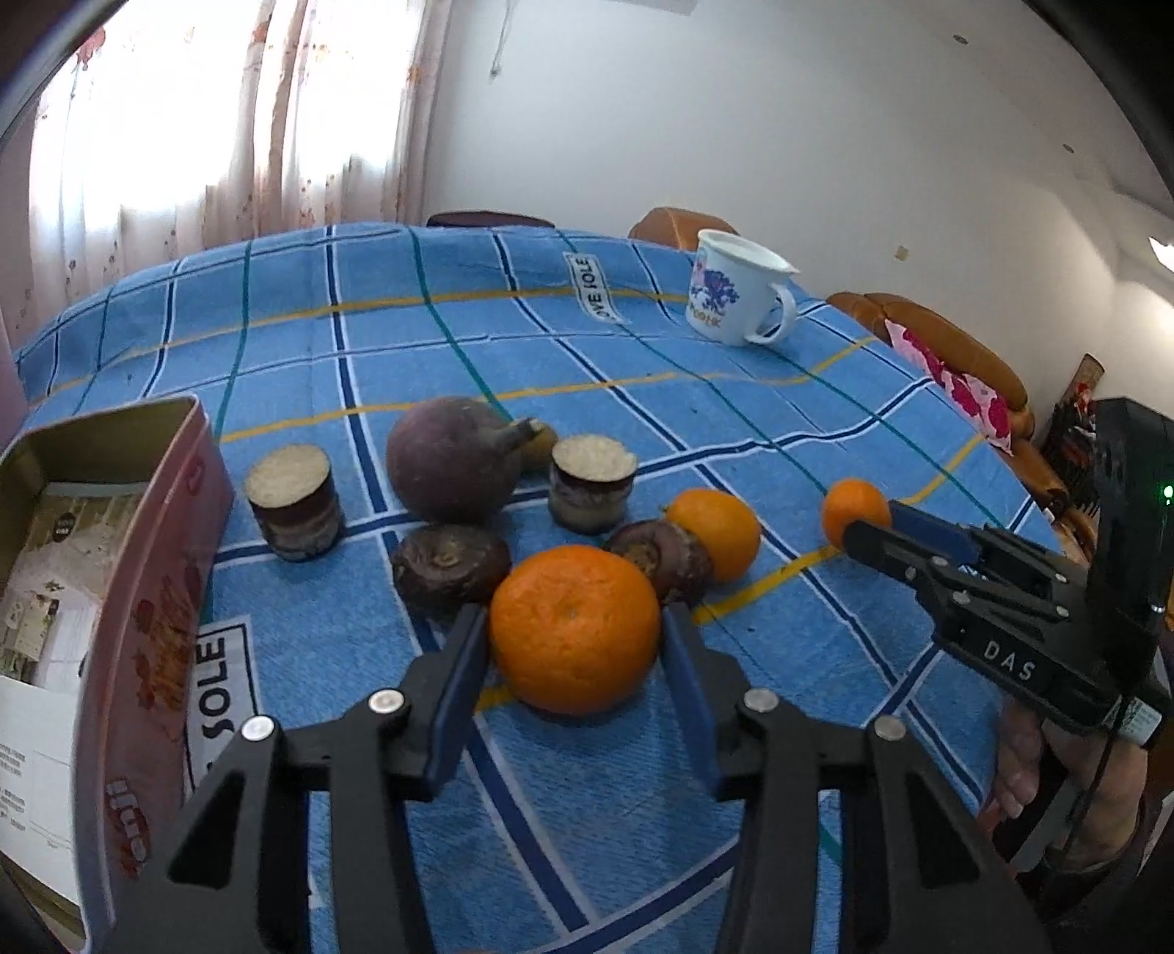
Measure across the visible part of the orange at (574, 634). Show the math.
Physical size ≈ 4.5 cm
Opposite edges: (574, 545), (574, 715)
Size in the image = 715 − 545 = 170 px
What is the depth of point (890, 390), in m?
0.331
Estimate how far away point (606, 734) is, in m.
0.118
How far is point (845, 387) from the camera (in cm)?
35.0
